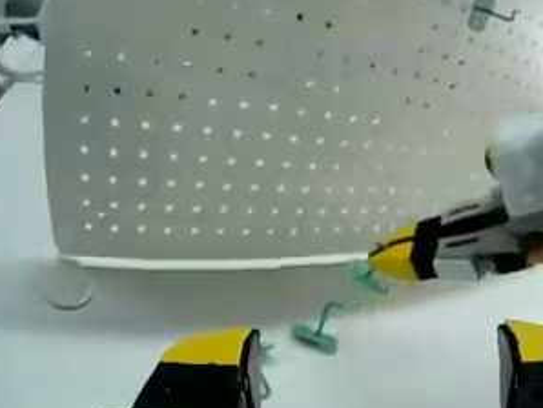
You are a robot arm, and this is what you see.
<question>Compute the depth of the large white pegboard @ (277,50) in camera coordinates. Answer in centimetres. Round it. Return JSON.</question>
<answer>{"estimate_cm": 29}</answer>
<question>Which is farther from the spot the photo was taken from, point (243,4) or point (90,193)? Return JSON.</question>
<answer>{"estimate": "point (90,193)"}</answer>
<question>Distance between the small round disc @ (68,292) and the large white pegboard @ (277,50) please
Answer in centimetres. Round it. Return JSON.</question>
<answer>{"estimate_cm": 29}</answer>
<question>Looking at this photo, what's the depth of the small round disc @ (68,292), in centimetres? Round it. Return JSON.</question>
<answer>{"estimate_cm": 32}</answer>
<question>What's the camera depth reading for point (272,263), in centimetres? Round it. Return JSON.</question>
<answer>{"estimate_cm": 42}</answer>
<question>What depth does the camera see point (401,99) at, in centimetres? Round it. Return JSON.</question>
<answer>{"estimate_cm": 34}</answer>
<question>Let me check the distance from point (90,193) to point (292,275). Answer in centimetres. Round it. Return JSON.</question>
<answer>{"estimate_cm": 22}</answer>
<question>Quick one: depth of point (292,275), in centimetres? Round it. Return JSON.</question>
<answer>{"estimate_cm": 42}</answer>
